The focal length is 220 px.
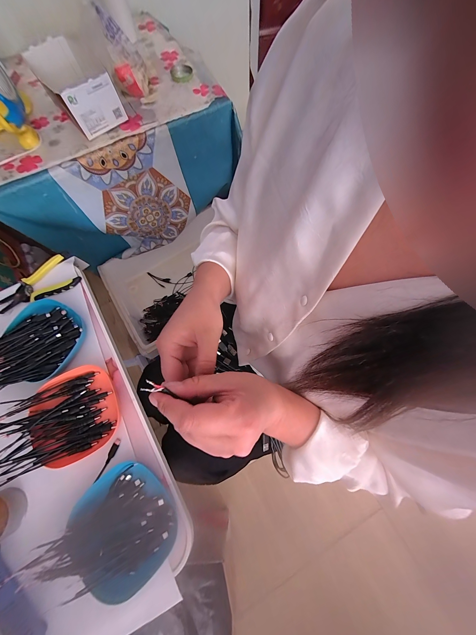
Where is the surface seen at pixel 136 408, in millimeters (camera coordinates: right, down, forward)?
(-175, 158, 387)

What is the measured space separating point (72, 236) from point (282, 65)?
2.607 feet

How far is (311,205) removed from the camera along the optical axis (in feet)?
0.611

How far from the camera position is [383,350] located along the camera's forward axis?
16.8cm

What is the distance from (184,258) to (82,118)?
1.871 feet

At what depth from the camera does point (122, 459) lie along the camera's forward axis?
0.356 meters

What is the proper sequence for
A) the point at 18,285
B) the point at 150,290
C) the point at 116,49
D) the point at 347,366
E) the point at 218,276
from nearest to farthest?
the point at 347,366
the point at 218,276
the point at 18,285
the point at 116,49
the point at 150,290

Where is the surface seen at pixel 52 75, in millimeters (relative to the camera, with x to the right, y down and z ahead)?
(-509, -665, 615)

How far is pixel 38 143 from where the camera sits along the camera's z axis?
0.600 metres

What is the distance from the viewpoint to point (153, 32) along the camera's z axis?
0.756 m

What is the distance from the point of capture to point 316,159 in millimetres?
183

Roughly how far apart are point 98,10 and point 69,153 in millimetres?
310

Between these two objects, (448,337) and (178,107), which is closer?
(448,337)

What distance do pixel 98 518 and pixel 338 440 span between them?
35.2 cm

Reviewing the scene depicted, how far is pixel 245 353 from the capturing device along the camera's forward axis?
0.350 m

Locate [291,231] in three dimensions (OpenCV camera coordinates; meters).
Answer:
(0.049, -0.079, 0.207)

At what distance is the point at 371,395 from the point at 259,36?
1.768m

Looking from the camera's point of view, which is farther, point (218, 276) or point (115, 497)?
point (115, 497)

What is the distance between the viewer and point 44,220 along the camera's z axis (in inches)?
25.05

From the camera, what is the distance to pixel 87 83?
502 millimetres

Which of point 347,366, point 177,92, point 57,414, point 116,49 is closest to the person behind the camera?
point 347,366

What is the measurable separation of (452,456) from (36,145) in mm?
992

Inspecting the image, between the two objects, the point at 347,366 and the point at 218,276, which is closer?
the point at 347,366
